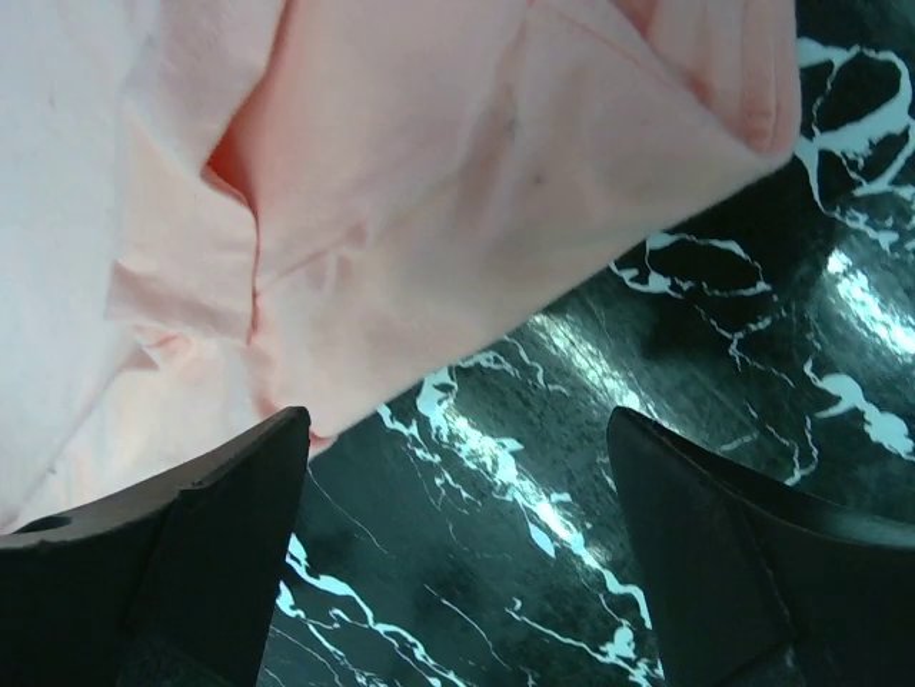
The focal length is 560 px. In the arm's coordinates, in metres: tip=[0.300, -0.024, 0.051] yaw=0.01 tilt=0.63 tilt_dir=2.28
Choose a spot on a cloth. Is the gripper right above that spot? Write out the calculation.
Cloth: pixel (275, 203)
Going straight down, the gripper lands at: (512, 362)
Gap right in the image ≈ -0.083 m
Gap up in the image ≈ 0.048 m
Image right, in the arm's axes = (cos(yaw), sin(yaw)) = (cos(0.01), sin(0.01)) = (1.000, 0.010)
Image up, in the arm's axes = (-sin(yaw), cos(yaw)) = (-0.010, 1.000)
Move = gap right × image right + gap up × image up = -0.083 × (1.000, 0.010) + 0.048 × (-0.010, 1.000) = (-0.083, 0.047) m
Goal = tip + move = (0.300, -0.024) + (-0.083, 0.047) = (0.217, 0.023) m
Distance to move = √((-0.083)² + 0.047²) = 0.095 m
Lined up (within 0.02 m)? 0.095 ≥ 0.02, so no
